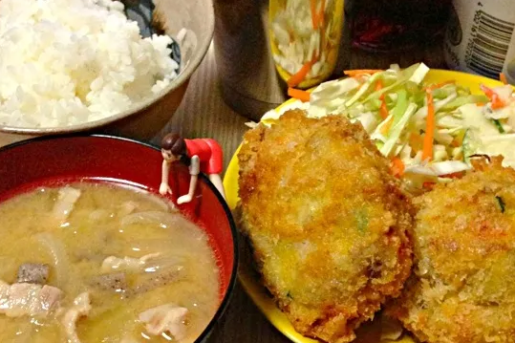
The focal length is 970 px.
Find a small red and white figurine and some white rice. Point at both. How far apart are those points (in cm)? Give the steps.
Small red and white figurine: pixel (195, 160), depth ≈ 36.7 cm
White rice: pixel (64, 59), depth ≈ 40.3 cm
Offset in the image plane ≈ 7.4 cm
Depth offset = 40.3 - 36.7 = 3.6 cm
Distance = √(offset in the image plane² + depth offset²) = √(7.4² + 3.6²) = 8.2 cm
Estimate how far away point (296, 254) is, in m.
0.362
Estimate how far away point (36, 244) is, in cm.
37.4
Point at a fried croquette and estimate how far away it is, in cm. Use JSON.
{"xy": [323, 223], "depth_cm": 35.9}
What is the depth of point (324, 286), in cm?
35.8
